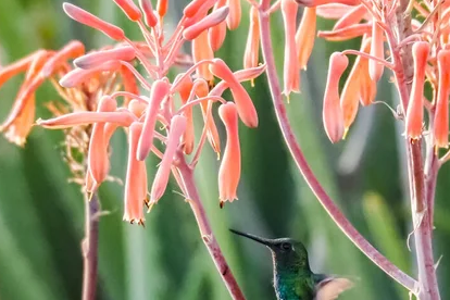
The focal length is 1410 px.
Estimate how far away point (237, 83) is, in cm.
59.7
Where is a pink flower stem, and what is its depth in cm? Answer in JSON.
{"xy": [307, 167], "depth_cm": 58.2}
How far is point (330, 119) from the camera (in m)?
0.610
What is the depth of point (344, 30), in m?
0.624
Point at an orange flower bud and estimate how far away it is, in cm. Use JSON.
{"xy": [290, 46], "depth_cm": 63.5}
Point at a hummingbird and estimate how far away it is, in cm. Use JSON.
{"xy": [313, 292], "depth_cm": 68.6}
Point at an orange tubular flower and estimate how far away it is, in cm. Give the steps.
Location: (229, 155)
Opposite edges: (228, 201), (230, 103)
Apparent size = √((230 - 228)² + (201 - 103)²) = 98 px
True size ≈ 4.2 cm
Distance = focal length · true size / apparent size = 1410 · 4.2 / 98 = 60.4 cm
